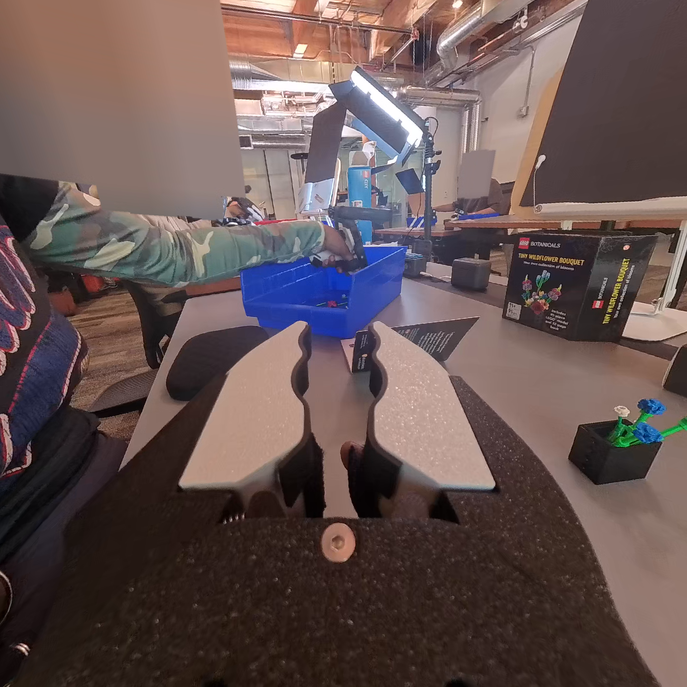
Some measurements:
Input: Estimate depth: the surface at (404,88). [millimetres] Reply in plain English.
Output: Estimated at 4459 mm.
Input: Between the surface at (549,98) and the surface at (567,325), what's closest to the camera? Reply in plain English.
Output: The surface at (567,325) is closest.
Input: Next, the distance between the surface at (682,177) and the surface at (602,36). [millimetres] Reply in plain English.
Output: Somewhere around 256 mm.
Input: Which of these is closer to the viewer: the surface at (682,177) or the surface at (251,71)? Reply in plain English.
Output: That would be the surface at (682,177).
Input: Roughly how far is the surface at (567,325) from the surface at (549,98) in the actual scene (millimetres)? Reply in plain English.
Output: Close to 391 mm.
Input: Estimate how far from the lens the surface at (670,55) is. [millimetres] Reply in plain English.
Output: It's roughly 352 mm from the lens.
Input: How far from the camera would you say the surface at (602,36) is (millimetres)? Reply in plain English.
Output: Roughly 413 mm.
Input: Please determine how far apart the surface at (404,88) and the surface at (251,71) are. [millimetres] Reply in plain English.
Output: About 2296 mm apart.
